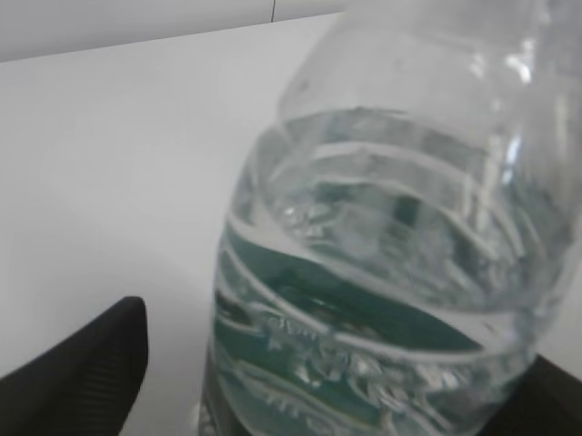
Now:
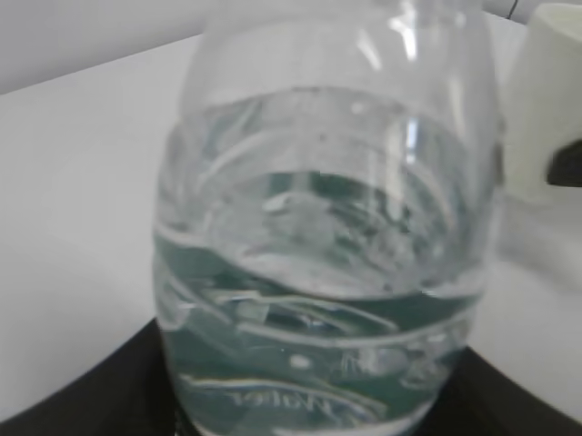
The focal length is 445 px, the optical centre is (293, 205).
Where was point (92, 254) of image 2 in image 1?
[105, 220]
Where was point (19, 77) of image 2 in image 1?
[44, 46]
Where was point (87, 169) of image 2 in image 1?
[108, 136]
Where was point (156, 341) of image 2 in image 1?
on the gripper
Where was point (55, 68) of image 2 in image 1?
[82, 44]
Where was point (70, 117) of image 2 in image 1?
[94, 86]
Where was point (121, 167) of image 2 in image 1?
[144, 139]
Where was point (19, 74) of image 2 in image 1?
[44, 43]
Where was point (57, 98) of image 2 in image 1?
[82, 67]
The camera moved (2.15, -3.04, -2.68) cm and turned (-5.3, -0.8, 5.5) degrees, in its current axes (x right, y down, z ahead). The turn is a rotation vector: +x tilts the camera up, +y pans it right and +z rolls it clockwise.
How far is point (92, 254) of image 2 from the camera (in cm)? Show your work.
In image 1: (105, 220)
Lens distortion: small
Without the rotation = (105, 220) rotated by (5.3, 0.8, -5.5) degrees = (113, 196)
Parallax in y = 196 - 254 = -58 px
Pixels from centre = 196 - 205 = -9 px
Depth = (focal length × move down - pixels from centre × move ahead) / parallax = (445 × (-3.04) - (-9) × (-2.68)) / (-58) = (-1352.8 - 24.12) / (-58) = -1376.92 / (-58) = 23.7 cm
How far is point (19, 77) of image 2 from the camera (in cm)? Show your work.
In image 1: (44, 46)
Lens distortion: small
Without the rotation = (44, 46) rotated by (5.3, 0.8, -5.5) degrees = (27, 25)
Parallax in y = 25 - 77 = -52 px
Pixels from centre = 25 - 205 = -180 px
Depth = (focal length × move down - pixels from centre × move ahead) / parallax = (445 × (-3.04) - (-180) × (-2.68)) / (-52) = (-1352.8 - 482.4) / (-52) = -1835.2 / (-52) = 35.3 cm
